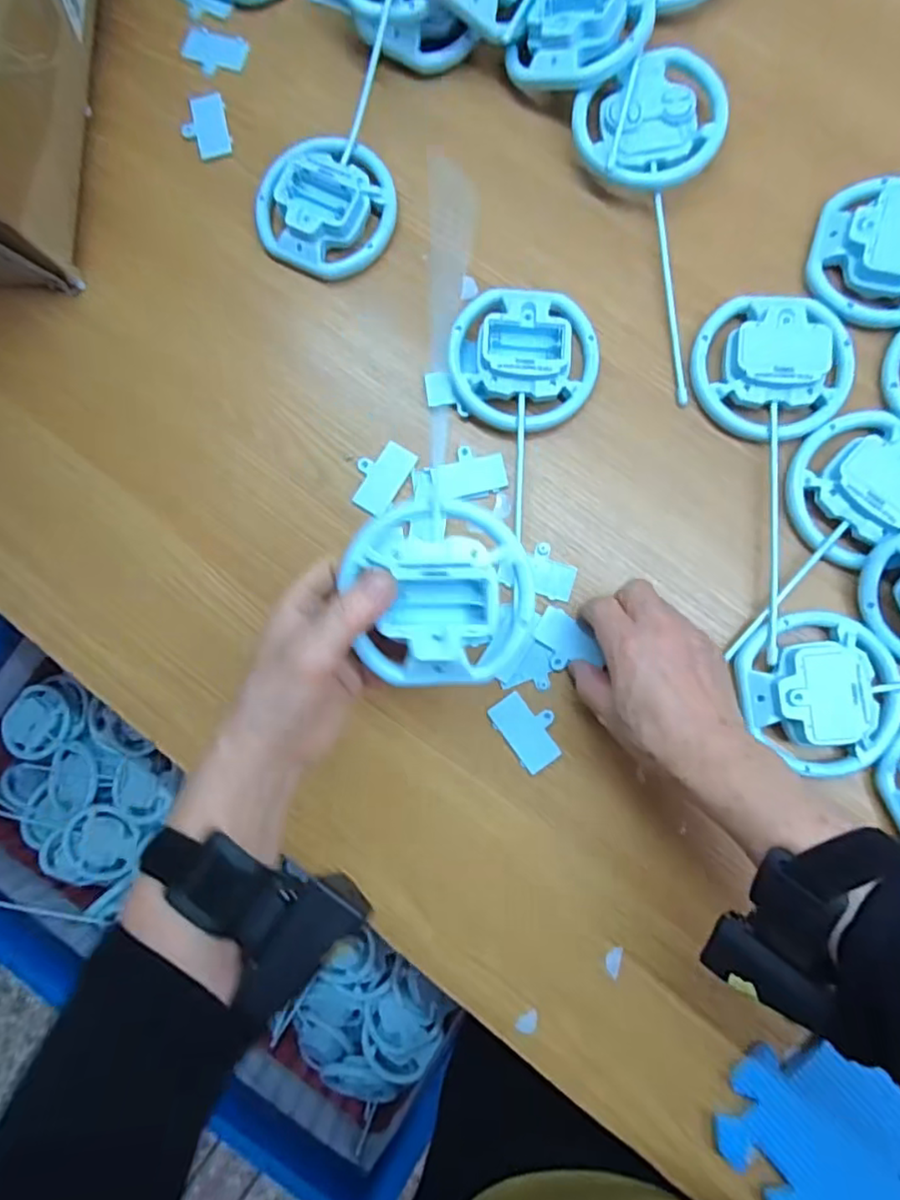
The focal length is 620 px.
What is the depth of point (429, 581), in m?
0.315
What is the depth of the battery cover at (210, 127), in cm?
49.0
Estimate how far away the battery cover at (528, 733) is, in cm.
41.7
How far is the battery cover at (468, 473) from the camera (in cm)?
43.9
